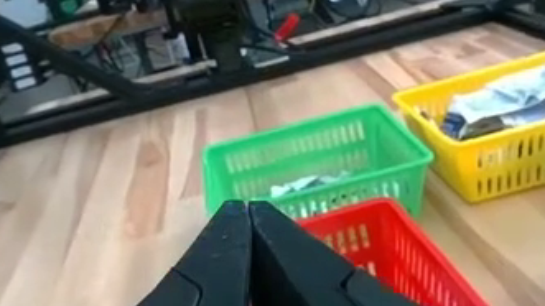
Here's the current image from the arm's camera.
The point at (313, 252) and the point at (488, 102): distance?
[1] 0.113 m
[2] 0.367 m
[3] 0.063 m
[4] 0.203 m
2
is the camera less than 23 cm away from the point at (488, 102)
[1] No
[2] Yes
1
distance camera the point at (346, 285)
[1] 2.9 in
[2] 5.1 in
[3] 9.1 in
1
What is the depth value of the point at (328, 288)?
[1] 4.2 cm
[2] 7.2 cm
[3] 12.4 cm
2
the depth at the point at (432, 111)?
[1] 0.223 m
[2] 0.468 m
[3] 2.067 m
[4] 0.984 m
2
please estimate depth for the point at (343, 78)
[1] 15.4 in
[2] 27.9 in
2
